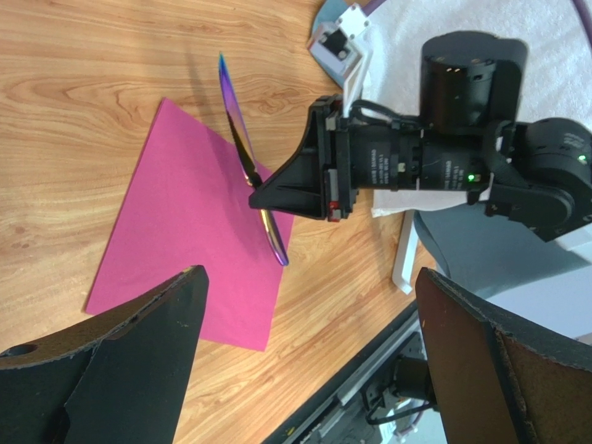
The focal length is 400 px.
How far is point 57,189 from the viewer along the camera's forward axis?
1.000ft

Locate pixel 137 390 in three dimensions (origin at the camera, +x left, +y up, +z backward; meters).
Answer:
(0.036, -0.039, -0.092)

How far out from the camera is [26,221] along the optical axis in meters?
0.288

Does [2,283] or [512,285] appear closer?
[2,283]

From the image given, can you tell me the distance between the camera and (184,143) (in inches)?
15.35

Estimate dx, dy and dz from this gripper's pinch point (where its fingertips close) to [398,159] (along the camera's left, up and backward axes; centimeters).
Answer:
(-7.6, 7.0, -16.8)

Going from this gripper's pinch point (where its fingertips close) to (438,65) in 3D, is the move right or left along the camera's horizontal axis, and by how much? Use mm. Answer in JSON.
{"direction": "right", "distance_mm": 86}

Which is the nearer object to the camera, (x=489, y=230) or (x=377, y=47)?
(x=489, y=230)

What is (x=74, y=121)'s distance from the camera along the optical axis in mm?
317

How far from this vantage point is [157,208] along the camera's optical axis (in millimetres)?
363

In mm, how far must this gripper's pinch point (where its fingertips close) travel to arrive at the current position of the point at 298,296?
356

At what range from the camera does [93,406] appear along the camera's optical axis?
0.242 ft

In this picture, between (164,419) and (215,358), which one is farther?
(215,358)

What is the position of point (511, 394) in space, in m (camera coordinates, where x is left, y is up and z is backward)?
(-0.042, -0.034, -0.075)

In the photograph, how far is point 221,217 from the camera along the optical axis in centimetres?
41.7

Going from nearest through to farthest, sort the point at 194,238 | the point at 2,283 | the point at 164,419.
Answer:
1. the point at 164,419
2. the point at 2,283
3. the point at 194,238

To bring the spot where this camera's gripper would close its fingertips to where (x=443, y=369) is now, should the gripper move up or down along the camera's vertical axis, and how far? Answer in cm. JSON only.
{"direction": "down", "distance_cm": 2.3}

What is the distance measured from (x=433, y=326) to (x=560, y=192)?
0.204 meters

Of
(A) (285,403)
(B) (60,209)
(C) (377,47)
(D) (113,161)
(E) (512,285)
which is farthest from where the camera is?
(C) (377,47)

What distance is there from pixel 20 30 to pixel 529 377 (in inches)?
14.48

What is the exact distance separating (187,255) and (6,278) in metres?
0.141

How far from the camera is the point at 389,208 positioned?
55.6 cm

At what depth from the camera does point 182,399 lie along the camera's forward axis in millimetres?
124

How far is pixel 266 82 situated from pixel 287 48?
0.071m

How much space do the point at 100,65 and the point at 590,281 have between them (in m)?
0.616

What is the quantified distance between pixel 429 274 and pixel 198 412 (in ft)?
1.070

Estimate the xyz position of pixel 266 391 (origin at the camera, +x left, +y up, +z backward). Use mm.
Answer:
(33, -189, -446)
